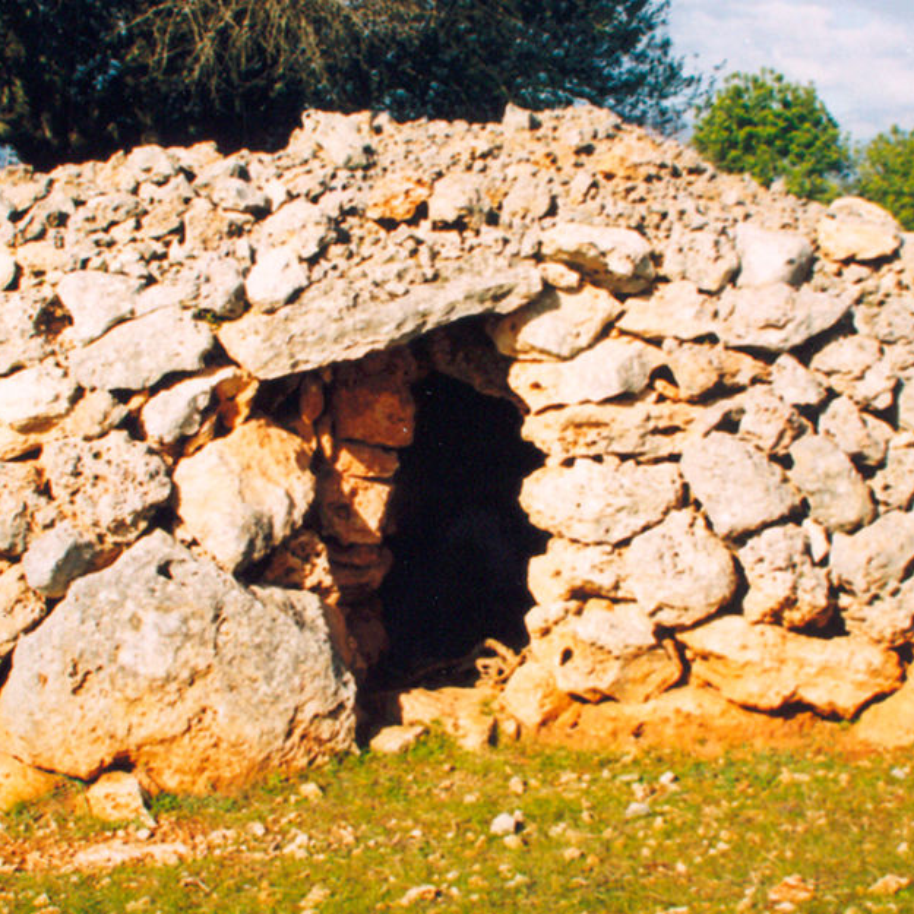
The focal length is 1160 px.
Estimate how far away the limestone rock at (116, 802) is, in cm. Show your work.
Edges: (85, 793), (156, 823)
Physical size: about 33.5 cm
Size in pixels = sqrt((156 - 85)^2 + (823 - 793)^2) = 77 px
Distance from the camera = focal length * physical size / size in pixels = 1160 * 33.5 / 77 = 504.7 cm
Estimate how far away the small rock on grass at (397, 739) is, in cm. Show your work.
Edges: (368, 740), (418, 740)
Physical size: about 24.6 cm
Size in pixels = 418 - 368 = 50 px
Distance from the camera = focal length * physical size / size in pixels = 1160 * 24.6 / 50 = 570.7 cm
